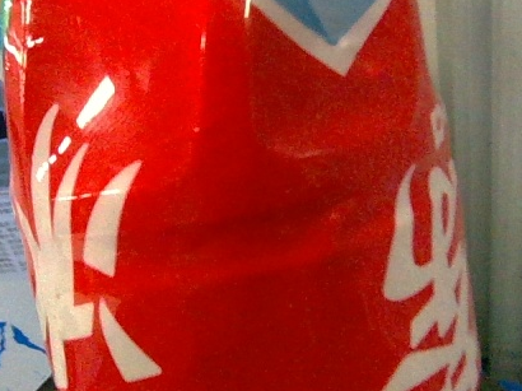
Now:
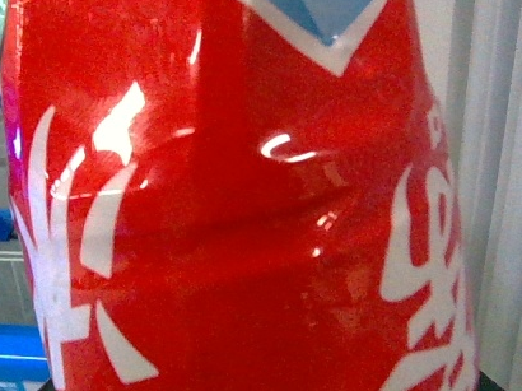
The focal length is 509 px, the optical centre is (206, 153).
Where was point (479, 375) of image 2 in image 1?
on the gripper
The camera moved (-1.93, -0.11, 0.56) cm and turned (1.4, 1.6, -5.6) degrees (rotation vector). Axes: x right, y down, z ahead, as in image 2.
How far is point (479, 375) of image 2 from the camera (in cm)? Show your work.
In image 1: it moves with the camera, so can't triangulate
Depth ≈ 6.8 cm
